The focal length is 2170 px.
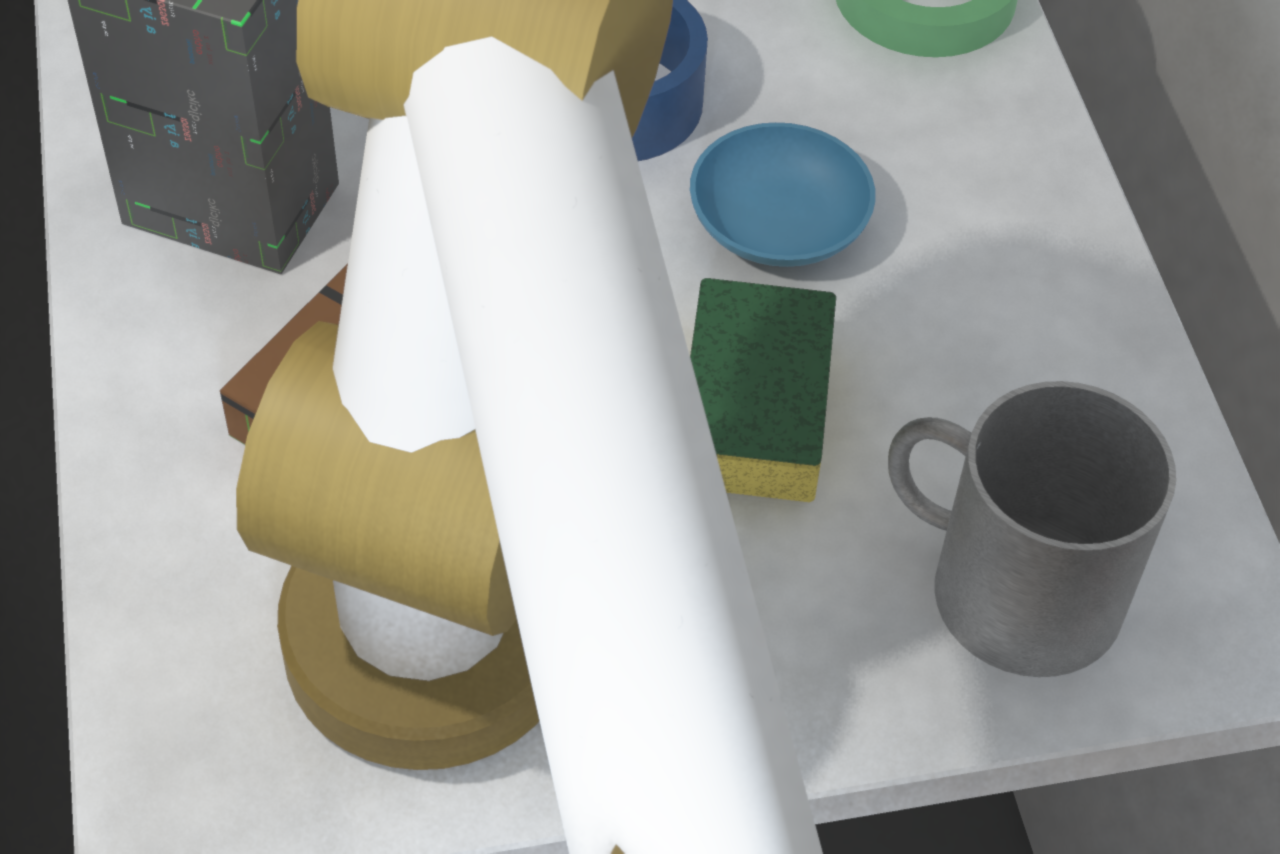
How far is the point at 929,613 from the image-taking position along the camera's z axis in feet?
3.319

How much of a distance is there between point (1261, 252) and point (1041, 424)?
34.7 cm

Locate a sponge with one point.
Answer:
[764, 383]

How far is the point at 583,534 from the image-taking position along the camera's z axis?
26.77 inches

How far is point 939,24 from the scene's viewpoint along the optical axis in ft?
3.986

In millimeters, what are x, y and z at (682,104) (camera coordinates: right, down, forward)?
(23, -173, 1162)

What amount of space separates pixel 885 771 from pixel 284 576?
29.2 cm

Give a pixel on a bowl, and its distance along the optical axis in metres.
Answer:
(782, 193), 1.162 metres

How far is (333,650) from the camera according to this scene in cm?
95.0

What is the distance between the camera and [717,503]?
2.297 feet

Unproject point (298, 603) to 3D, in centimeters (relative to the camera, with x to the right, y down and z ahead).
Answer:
(-15.2, 7.9, 96.4)

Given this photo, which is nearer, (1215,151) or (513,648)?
(513,648)

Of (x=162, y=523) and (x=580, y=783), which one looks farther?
(x=162, y=523)

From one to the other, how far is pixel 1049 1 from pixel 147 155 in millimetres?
730

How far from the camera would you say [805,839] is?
65.6 centimetres

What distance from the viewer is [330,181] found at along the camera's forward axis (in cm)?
114.8

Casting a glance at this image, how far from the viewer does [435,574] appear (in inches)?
33.18

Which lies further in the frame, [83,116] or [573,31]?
[83,116]

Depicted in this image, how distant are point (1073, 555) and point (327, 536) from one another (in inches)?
12.25
